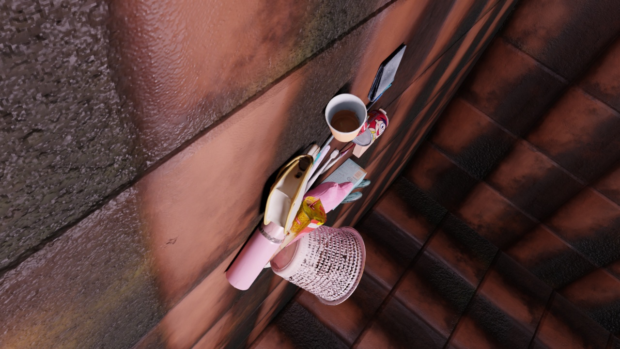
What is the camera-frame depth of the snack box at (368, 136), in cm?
131.4
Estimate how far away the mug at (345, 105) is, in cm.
89.3
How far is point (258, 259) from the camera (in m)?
0.999
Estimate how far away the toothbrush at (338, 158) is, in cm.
120.1
